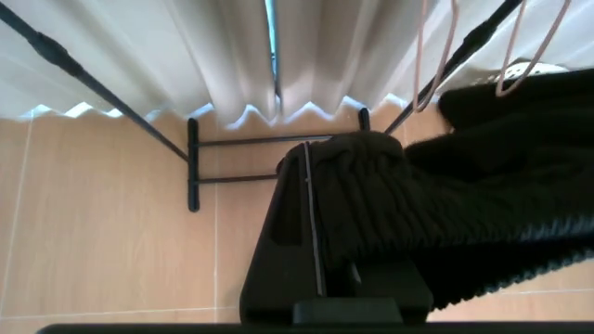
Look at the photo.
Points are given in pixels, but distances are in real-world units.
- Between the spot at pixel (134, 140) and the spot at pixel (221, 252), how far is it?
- 60.5 centimeters
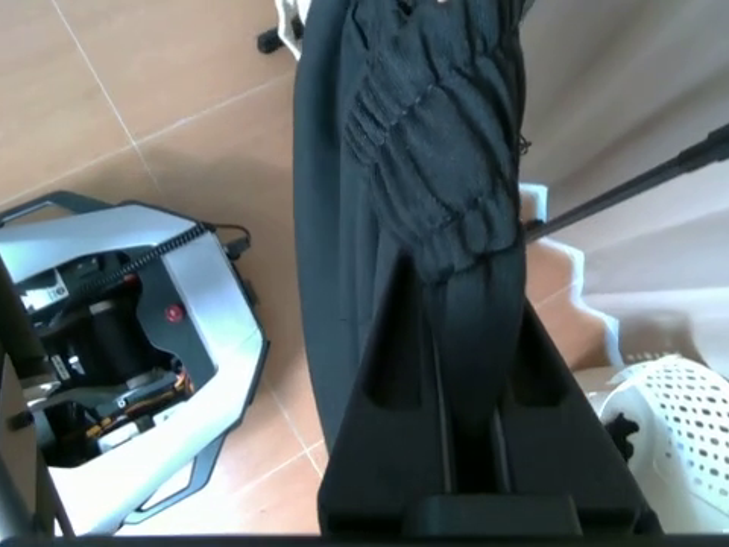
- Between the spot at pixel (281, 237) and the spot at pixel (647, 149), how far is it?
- 80.4 centimeters
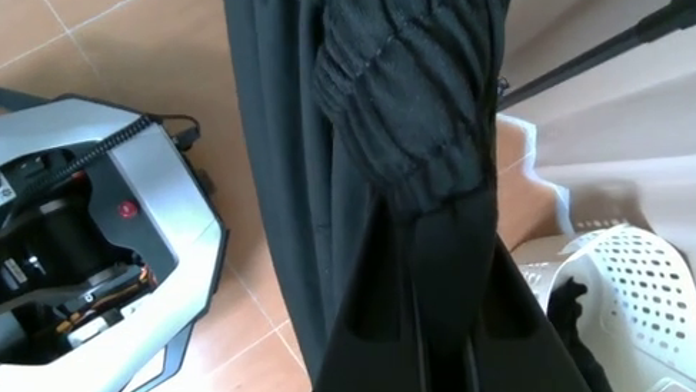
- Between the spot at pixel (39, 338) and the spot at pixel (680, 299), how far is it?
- 134.8 centimeters
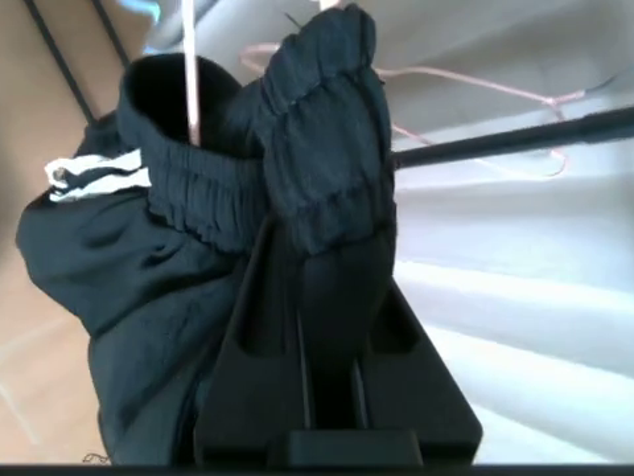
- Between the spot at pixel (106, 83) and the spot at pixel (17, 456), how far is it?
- 103.0 centimeters
